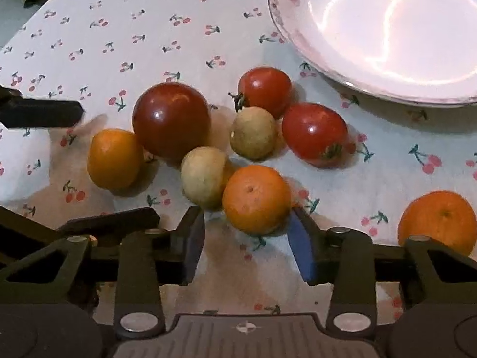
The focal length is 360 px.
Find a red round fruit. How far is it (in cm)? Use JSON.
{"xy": [265, 86], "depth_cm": 19.1}
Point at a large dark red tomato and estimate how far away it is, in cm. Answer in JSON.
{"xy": [170, 117], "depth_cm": 17.3}
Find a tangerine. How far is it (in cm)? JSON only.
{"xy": [445, 216], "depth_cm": 12.6}
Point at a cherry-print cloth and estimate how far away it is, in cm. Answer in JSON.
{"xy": [173, 2], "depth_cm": 28.3}
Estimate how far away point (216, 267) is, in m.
0.16
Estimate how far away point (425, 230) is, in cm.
12.8
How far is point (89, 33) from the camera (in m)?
0.28
